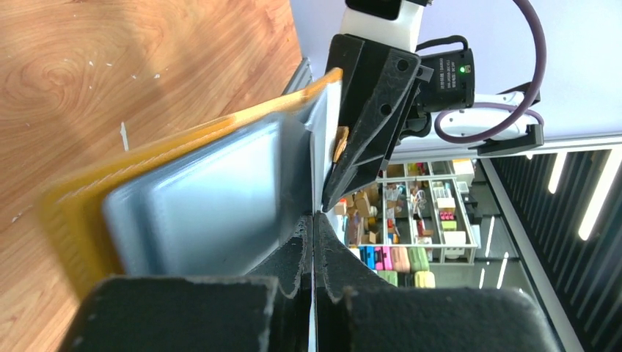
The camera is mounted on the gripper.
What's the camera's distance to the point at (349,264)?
About 0.09 m
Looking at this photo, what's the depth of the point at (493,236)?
About 4.52 m
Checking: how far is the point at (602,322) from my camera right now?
About 3.15 m
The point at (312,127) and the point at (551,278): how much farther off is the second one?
About 3.76 m
